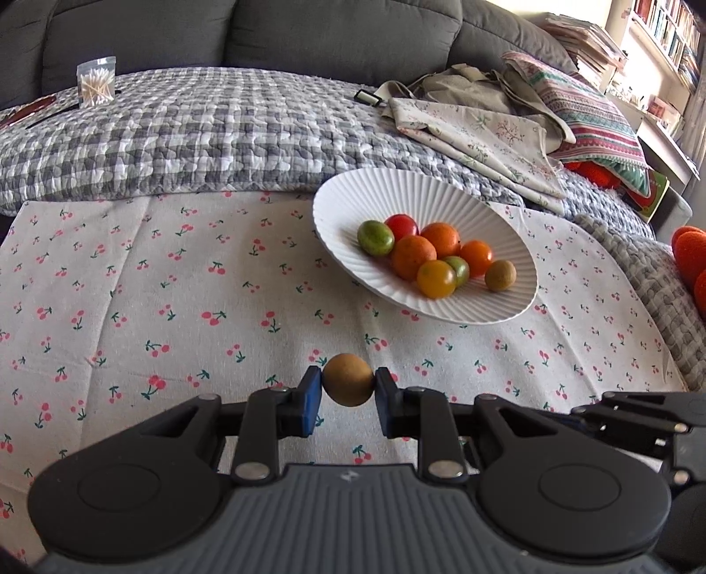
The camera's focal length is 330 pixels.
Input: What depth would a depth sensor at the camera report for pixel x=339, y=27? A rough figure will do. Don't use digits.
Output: Twenty-three inches.
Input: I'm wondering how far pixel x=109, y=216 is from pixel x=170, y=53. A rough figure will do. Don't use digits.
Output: Twenty-four inches.
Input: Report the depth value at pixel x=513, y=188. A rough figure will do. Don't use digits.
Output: Seventeen inches.
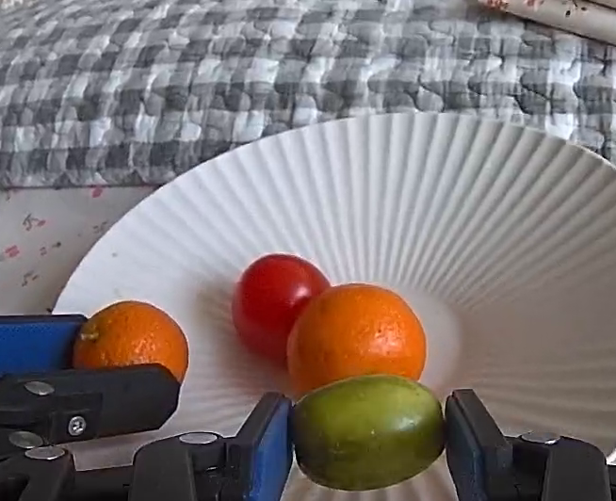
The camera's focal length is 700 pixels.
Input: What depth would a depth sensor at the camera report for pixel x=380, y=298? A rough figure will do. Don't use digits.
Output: Nine inches.
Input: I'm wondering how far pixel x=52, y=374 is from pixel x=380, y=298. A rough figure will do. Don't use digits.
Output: Four inches.
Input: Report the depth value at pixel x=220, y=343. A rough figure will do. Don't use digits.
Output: Ten inches.
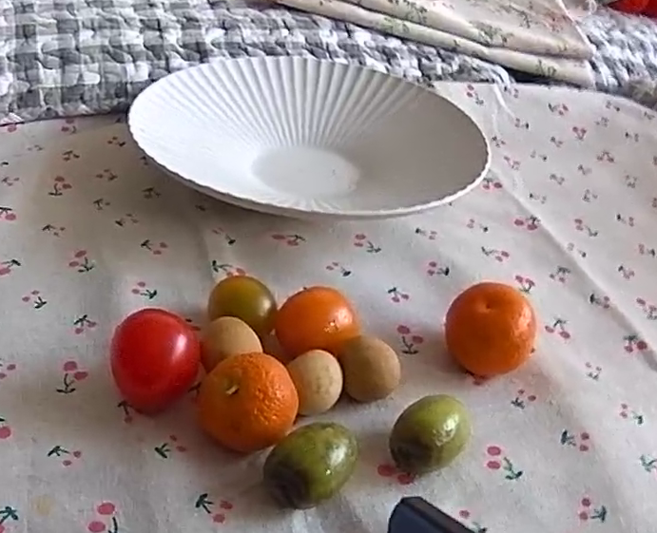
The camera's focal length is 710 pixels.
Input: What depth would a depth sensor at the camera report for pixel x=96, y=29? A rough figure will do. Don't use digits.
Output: Nineteen inches.
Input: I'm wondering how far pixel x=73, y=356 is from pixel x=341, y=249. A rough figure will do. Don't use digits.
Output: Six inches.
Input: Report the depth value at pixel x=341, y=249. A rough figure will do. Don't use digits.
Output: Fifteen inches.
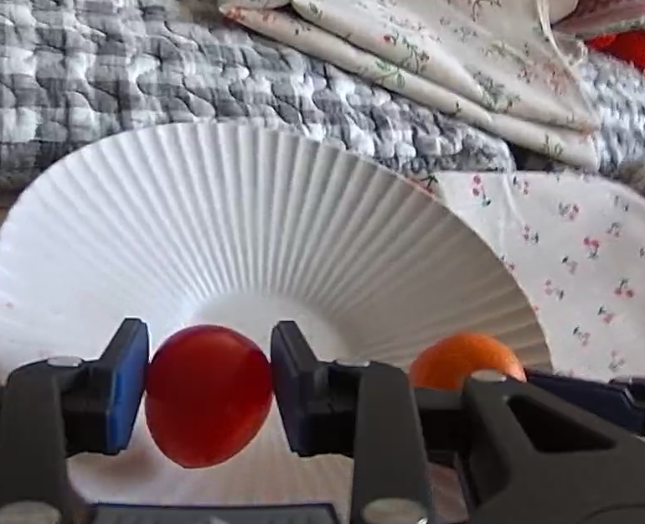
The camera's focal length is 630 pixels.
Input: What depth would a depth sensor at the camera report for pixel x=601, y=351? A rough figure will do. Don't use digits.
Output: Thirteen inches.
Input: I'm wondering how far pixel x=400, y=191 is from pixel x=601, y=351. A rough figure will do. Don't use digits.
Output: Six inches.
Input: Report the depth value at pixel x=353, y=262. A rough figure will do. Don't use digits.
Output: Eleven inches.
